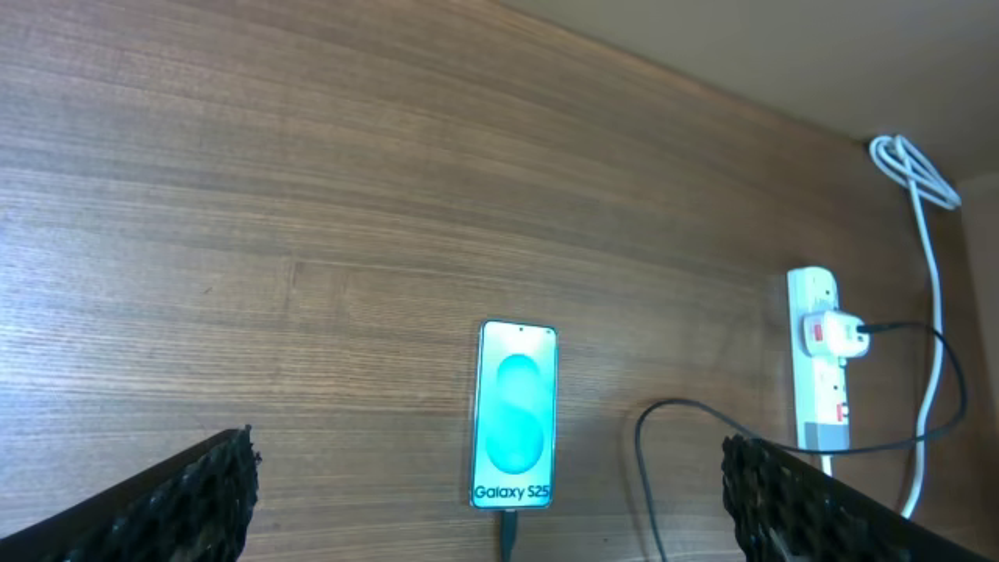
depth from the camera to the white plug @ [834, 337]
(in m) roughly 0.522 meters
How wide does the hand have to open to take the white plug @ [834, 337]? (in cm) roughly 6.5 centimeters
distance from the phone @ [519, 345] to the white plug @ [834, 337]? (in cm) roughly 34.7 centimeters
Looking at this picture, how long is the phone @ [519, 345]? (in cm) roughly 14.4 centimeters
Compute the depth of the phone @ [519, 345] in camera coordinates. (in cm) roughly 42.1 centimeters
